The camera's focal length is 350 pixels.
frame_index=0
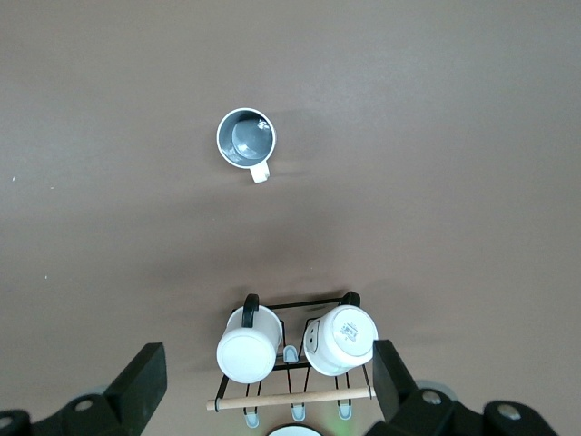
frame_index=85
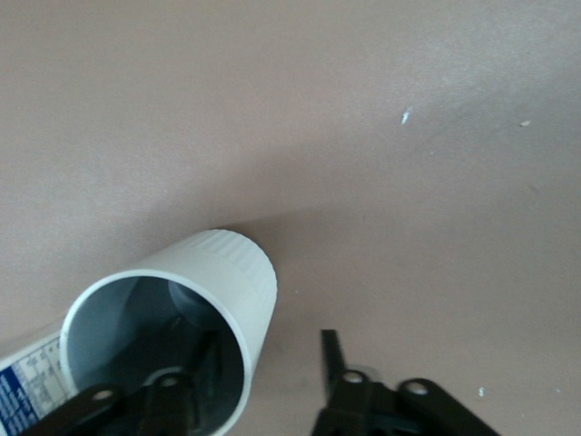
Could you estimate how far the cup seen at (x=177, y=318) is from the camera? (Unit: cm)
Somewhere near 21.9 cm.
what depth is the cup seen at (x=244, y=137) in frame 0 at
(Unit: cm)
It's roughly 57.9 cm from the lens.
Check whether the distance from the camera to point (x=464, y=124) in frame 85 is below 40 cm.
yes
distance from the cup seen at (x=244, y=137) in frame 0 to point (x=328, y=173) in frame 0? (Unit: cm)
Just about 15.1 cm.
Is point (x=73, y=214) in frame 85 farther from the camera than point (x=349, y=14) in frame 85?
yes
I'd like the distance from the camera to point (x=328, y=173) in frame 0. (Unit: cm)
Somewhere near 59.4 cm.
